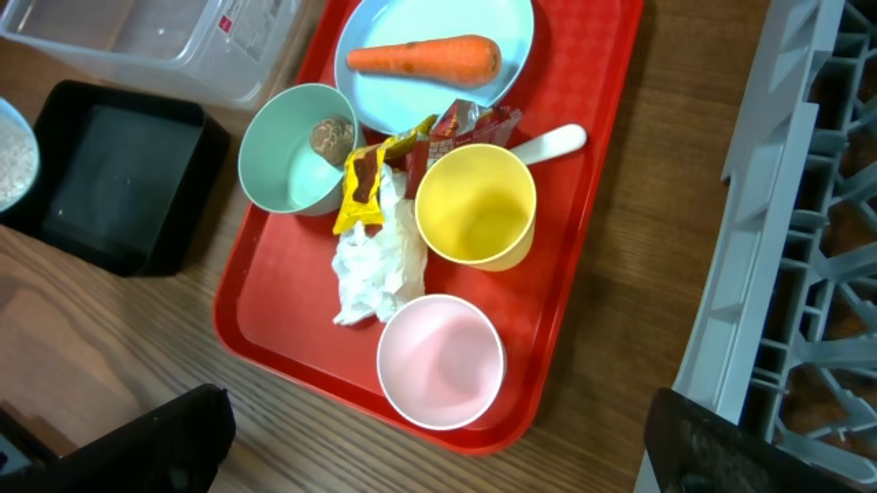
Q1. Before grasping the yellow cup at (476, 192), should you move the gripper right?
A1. Yes

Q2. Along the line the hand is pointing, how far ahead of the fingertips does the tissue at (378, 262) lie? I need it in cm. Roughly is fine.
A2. The tissue at (378, 262) is 21 centimetres ahead.

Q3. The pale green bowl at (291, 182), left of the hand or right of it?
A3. The answer is left.

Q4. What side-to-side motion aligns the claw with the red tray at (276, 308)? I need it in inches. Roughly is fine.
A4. About 6 inches left.

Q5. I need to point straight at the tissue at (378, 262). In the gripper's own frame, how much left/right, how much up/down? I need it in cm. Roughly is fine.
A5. The alignment correction needed for the tissue at (378, 262) in the end effector's frame is 4 centimetres left and 7 centimetres down.

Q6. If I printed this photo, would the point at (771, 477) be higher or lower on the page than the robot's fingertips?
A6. In the photo, the point at (771, 477) appears lower than the robot's fingertips.

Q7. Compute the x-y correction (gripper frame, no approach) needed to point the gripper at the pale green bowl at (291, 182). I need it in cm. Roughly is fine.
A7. It's 14 centimetres left and 5 centimetres down in the gripper's frame.

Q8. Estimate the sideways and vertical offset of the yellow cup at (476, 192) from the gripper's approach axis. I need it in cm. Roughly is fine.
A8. The sideways and vertical offset from the gripper's axis to the yellow cup at (476, 192) is 3 centimetres right and 3 centimetres down.

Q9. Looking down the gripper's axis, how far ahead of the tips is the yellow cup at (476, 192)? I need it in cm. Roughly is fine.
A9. About 23 centimetres.

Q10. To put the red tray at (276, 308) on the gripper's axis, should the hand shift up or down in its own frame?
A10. In the gripper's own frame, pointing straight at the red tray at (276, 308) requires the gripper to move down.

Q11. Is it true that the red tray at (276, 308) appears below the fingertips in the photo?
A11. No.

